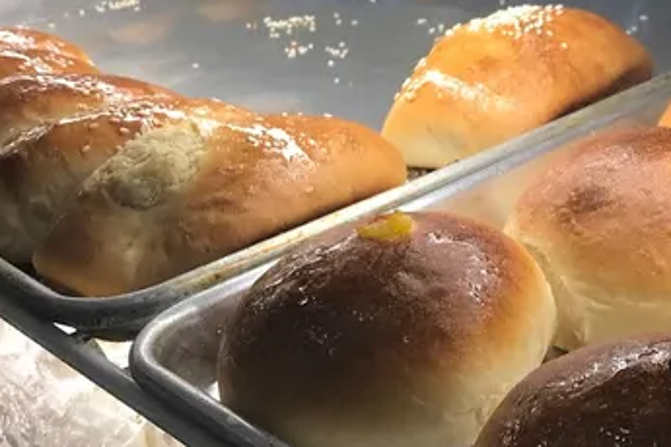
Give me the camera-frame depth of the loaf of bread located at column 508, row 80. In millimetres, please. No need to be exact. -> 781
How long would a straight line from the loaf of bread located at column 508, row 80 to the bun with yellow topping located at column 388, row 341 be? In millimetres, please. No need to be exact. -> 227
